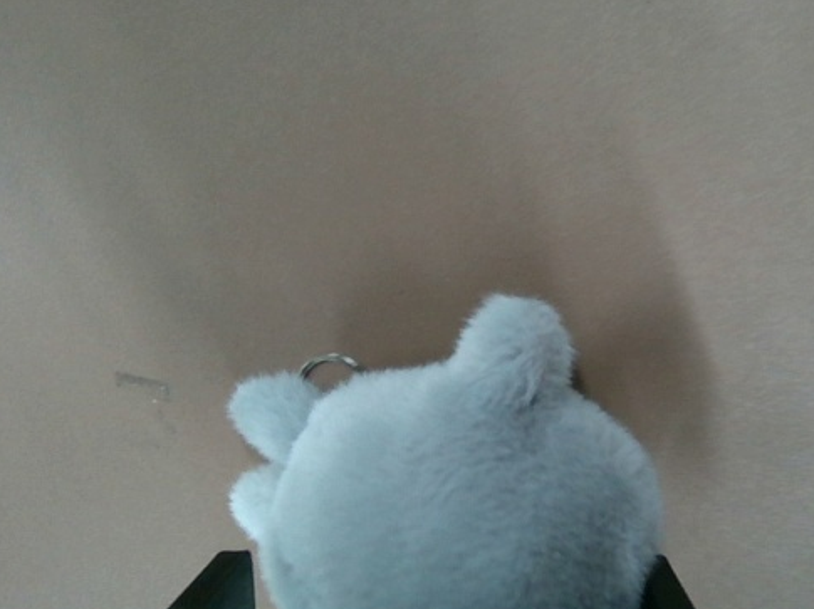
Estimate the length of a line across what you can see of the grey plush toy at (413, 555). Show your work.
True span ≈ 8.1 cm
Endpoints: (276, 603), (654, 474)
Span in the image = √((654 − 276)² + (603 − 474)²) = 399 px
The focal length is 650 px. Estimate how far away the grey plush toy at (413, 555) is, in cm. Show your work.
Depth = focal length × true span / span in the image = 650 × 8.1 / 399 = 13.2 cm
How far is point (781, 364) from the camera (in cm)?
15.6
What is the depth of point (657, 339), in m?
0.161
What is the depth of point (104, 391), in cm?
20.4
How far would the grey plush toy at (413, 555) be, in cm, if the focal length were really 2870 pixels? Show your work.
Depth = focal length × true span / span in the image = 2870 × 8.1 / 399 = 58.3 cm
